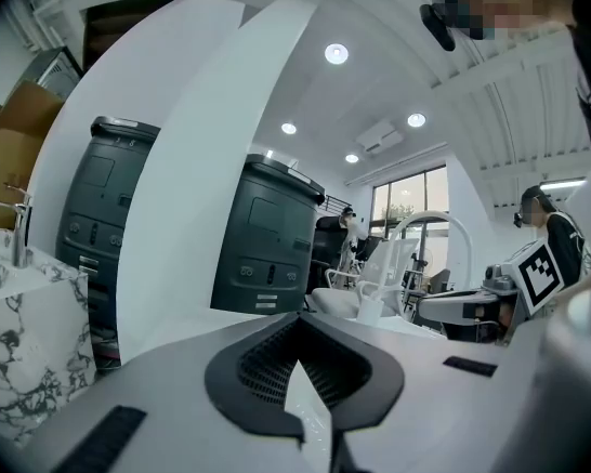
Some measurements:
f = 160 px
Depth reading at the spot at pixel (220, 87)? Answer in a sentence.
The z-distance from the camera to the spot at pixel (220, 87) is 315 mm.
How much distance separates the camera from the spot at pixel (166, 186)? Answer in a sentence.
The camera sees the spot at pixel (166, 186) at a depth of 286 mm.
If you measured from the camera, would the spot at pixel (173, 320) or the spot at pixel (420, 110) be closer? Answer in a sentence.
From the camera's viewpoint, the closer of the spot at pixel (173, 320) and the spot at pixel (420, 110) is the spot at pixel (173, 320).
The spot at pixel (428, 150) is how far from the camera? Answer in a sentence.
The spot at pixel (428, 150) appears at a camera distance of 3914 mm.
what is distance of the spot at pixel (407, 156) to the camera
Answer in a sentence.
From where the picture was taken, the spot at pixel (407, 156) is about 4536 mm away.
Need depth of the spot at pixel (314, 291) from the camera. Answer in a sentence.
Seen from the camera, the spot at pixel (314, 291) lies at a depth of 1123 mm.
